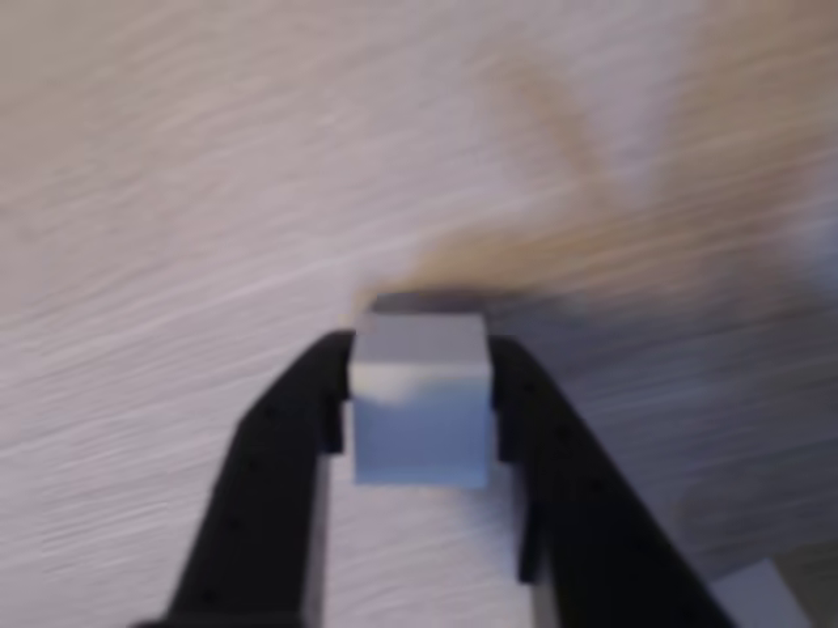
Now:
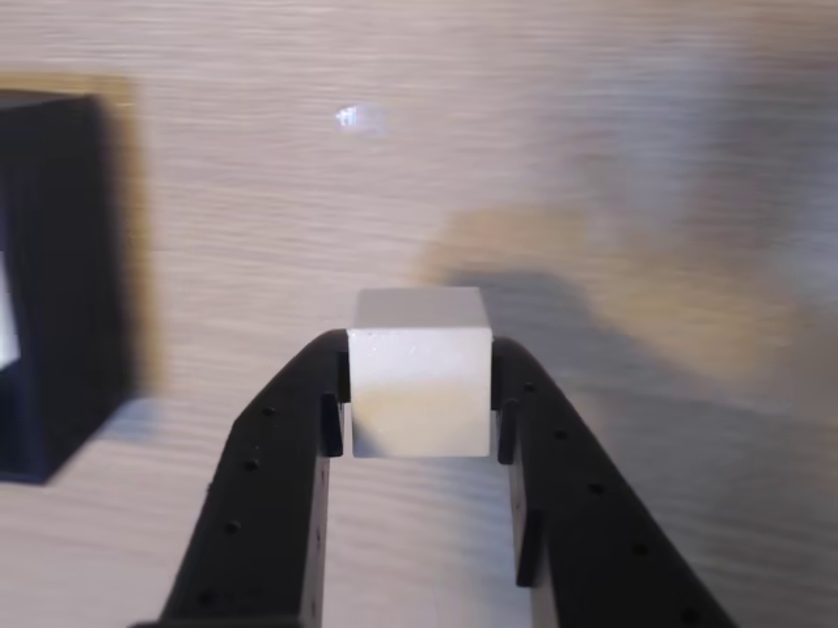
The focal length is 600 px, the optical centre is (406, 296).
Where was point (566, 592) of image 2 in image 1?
on the gripper
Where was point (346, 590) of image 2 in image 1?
out of view
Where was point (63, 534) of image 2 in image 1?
out of view
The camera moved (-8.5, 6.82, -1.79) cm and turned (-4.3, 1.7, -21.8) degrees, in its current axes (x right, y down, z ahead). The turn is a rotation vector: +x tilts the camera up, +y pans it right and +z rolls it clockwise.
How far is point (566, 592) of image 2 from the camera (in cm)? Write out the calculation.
Match in image 1: it moves with the camera, so can't triangulate
Depth by eye ≈ 6.3 cm
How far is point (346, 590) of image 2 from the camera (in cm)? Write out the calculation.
Match in image 1: out of view, so can't triangulate
Depth by eye ≈ 18.6 cm
